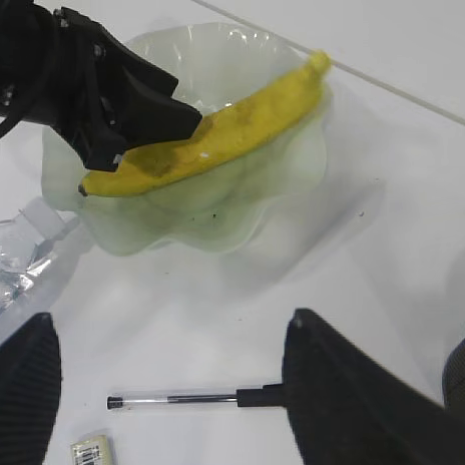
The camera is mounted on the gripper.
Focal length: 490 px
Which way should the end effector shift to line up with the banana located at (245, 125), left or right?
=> right
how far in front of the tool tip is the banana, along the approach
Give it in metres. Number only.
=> 0.259
